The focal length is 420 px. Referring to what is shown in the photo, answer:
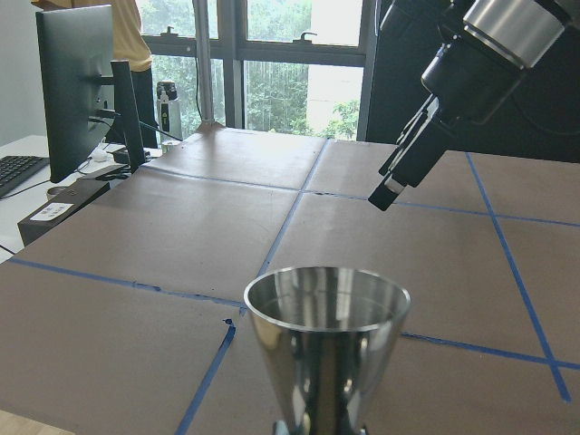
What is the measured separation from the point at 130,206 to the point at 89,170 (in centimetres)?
45.4

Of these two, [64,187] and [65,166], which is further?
[64,187]

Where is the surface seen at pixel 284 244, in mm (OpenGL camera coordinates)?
(-11, -43, -743)

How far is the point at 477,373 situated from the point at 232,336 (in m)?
0.301

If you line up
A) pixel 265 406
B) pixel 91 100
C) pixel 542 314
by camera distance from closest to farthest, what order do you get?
pixel 265 406
pixel 542 314
pixel 91 100

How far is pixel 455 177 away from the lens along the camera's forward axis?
104.5cm

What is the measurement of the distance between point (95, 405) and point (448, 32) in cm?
48.8

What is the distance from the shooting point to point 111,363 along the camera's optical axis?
49.6 centimetres

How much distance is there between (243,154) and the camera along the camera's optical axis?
1.135 meters

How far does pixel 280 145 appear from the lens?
1214 millimetres

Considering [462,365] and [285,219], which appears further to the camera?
[285,219]

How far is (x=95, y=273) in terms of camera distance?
2.130 ft

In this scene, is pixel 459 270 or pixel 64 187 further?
pixel 64 187

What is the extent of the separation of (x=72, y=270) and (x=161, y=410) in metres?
0.317

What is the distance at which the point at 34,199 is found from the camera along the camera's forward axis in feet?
3.529

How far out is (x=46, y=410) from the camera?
1.432ft

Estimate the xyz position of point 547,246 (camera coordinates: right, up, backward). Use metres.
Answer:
(0.467, -0.048, -0.763)

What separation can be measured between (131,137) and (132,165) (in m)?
0.075

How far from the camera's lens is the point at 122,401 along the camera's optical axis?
1.478ft

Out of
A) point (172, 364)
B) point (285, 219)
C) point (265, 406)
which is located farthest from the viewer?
point (285, 219)

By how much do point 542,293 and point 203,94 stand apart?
3.461ft

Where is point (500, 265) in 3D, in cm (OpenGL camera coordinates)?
(35.1, -7.7, -70.3)

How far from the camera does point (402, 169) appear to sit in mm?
361
